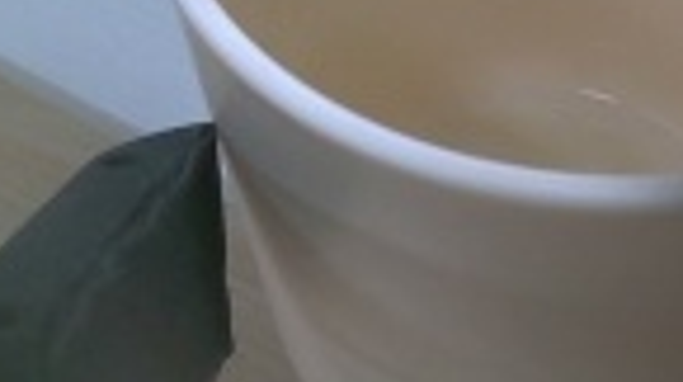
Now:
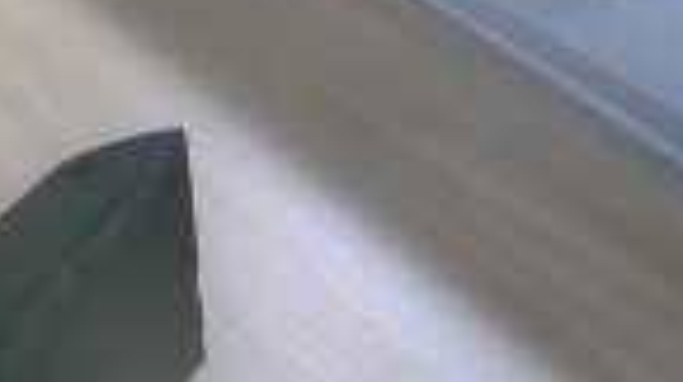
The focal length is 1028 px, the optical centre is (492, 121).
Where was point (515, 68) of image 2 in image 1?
hidden
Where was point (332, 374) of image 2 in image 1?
out of view
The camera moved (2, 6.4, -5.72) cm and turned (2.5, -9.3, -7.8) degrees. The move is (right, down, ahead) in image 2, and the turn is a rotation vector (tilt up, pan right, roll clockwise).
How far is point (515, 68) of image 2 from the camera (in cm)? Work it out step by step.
Match in image 1: hidden, so can't triangulate
Estimated depth ≈ 22.7 cm
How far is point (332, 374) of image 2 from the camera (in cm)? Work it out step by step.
Match in image 1: out of view, so can't triangulate
Estimated depth ≈ 18.5 cm
